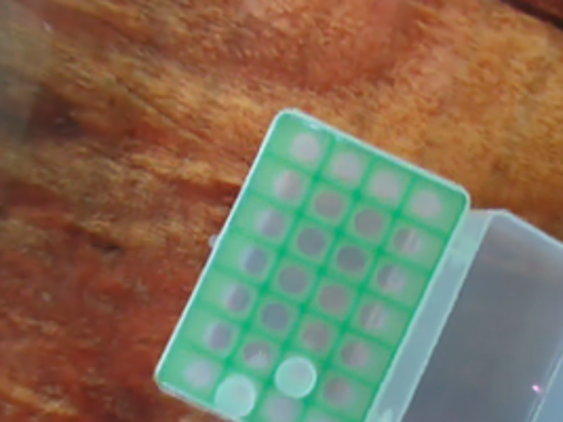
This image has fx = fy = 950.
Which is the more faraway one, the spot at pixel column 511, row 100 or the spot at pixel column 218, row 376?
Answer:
spot at pixel column 511, row 100
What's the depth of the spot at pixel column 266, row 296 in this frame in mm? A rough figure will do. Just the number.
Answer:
381
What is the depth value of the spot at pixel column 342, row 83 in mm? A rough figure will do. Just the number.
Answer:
518
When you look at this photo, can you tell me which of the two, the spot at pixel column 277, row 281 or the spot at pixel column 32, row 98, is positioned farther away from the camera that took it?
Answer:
spot at pixel column 32, row 98
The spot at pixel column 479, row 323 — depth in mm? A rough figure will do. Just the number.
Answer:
496
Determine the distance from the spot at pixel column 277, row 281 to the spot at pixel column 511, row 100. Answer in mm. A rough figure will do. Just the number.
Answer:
203
